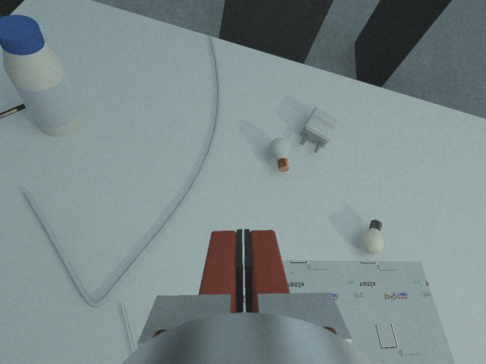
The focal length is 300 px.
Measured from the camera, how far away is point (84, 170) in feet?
0.975

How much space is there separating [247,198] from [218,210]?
0.034m

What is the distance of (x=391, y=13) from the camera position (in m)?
1.760

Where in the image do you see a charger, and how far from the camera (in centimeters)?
(319, 128), 36.6 centimeters

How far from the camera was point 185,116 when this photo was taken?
0.357m

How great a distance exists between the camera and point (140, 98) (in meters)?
0.356

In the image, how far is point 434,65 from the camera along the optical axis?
2332 millimetres

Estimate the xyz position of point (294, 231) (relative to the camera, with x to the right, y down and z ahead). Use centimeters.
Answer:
(5.4, 5.1, 31.4)

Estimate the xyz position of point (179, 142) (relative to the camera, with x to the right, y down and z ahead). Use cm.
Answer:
(-7.1, -4.5, 33.7)

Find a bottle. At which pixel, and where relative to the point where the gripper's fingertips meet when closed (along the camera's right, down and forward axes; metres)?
(38,76), offset (-0.168, -0.118, 0.107)

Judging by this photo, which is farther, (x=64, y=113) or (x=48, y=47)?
(x=64, y=113)

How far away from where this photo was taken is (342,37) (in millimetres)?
2246

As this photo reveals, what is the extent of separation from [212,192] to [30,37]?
0.645ft

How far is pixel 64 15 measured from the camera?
0.396 m

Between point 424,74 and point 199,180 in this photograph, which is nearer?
point 199,180

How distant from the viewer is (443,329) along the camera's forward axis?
0.297 metres

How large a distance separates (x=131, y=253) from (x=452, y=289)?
1.089ft

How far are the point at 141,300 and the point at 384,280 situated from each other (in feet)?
0.777

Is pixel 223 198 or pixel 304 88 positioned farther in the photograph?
pixel 304 88

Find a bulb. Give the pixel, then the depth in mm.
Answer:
(280, 152), 334 mm
